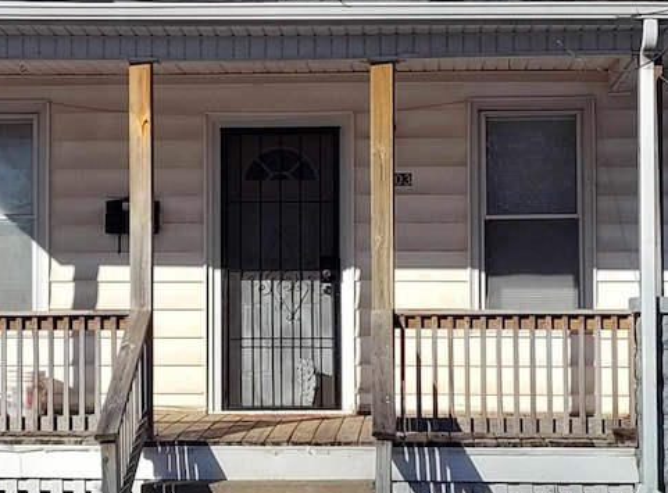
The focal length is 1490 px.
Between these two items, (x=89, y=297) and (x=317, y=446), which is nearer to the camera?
(x=317, y=446)

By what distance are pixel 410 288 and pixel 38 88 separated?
125 inches

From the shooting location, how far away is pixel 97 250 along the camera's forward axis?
36.6 feet

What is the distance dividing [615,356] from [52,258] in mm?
4356

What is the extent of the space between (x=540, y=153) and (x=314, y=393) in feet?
8.12

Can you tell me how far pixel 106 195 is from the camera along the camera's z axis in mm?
11145

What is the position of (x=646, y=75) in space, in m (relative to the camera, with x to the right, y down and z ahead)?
(1.94, -1.06, 9.29)

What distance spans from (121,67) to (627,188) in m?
3.80

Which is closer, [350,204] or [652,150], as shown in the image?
[652,150]

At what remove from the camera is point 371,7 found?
9042 millimetres

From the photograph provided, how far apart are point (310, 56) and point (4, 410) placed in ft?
9.75

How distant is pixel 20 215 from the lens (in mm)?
11232

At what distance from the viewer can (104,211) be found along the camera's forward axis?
11148 mm

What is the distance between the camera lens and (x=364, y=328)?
1109 cm

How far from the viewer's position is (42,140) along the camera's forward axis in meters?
11.1

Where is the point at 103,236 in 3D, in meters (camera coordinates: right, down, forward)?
(-1.74, -0.07, 11.16)

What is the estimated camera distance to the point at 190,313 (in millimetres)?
11148

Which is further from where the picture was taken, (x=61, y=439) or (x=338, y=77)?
(x=338, y=77)

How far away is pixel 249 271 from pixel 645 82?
3.47m

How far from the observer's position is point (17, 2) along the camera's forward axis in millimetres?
9055

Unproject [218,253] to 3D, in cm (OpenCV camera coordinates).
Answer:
(-87, 5, 1118)
